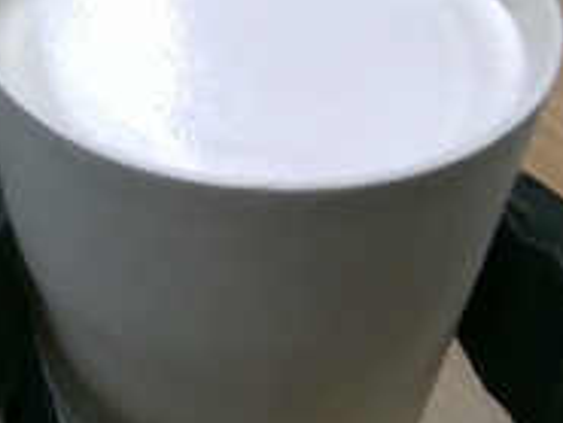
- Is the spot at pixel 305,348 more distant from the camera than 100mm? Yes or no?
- no
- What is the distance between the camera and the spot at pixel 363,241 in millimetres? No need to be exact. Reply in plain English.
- The depth is 54mm.
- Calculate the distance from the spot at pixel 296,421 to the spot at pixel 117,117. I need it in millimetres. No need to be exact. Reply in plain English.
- 37mm
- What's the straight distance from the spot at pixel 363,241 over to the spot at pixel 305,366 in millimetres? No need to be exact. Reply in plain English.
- ~16mm
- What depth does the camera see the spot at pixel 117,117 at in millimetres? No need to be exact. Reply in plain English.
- 57mm.
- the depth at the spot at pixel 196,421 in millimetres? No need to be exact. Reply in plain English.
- Roughly 70mm from the viewpoint.
